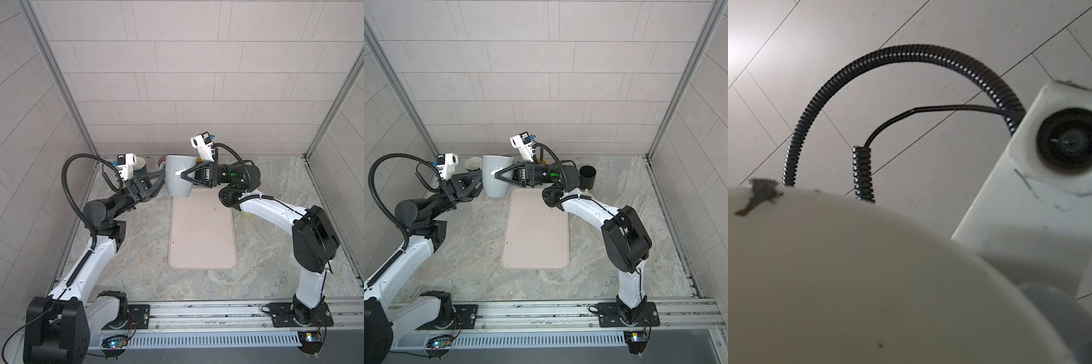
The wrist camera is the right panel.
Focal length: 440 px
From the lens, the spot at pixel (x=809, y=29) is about 59.8 centimetres away.
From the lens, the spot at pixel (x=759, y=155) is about 67.4 centimetres away.
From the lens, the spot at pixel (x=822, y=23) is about 59.2 centimetres away.
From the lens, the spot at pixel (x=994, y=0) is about 55.0 centimetres away.
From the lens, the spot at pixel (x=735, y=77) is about 64.1 centimetres away.
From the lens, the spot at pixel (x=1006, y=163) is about 19.0 centimetres away.
